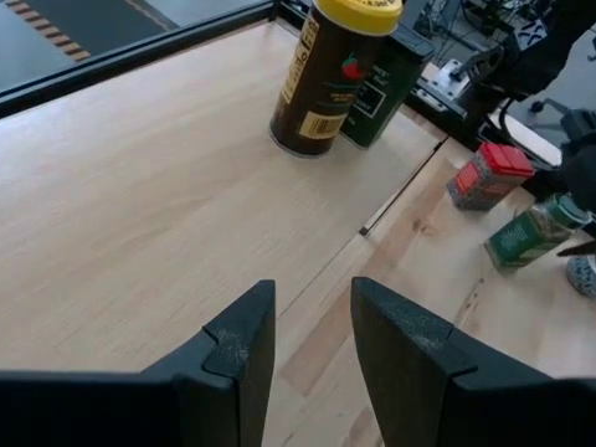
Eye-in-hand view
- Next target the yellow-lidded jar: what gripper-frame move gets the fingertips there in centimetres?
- Right: 2.5 cm; up: 6.0 cm; forward: 16.0 cm
